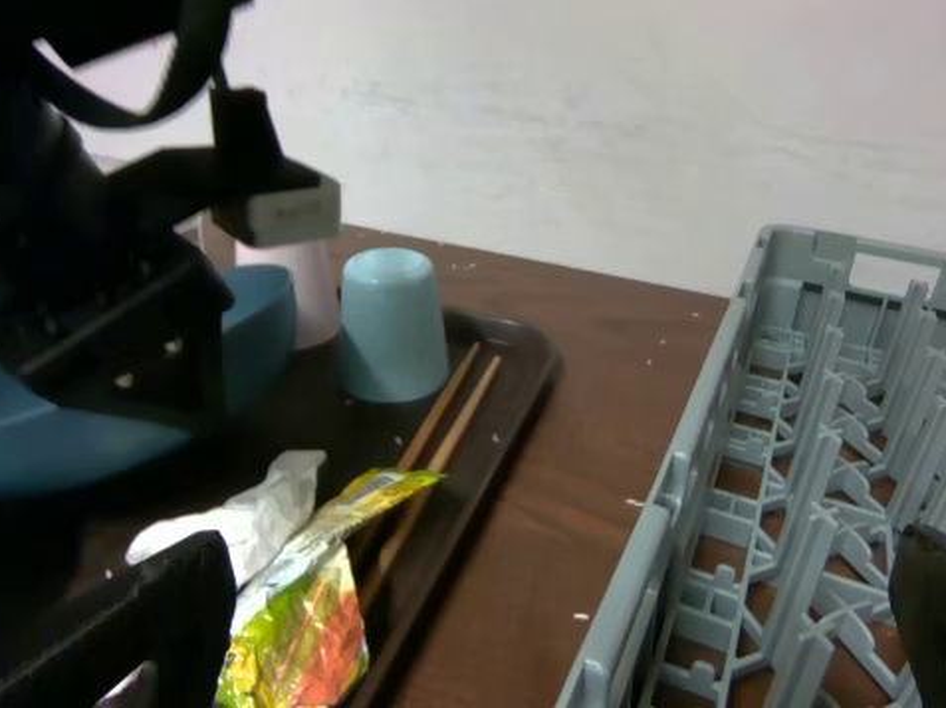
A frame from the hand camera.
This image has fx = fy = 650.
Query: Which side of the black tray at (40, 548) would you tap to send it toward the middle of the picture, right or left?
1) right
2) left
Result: 2
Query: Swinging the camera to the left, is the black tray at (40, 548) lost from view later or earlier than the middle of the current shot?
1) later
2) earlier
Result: 1
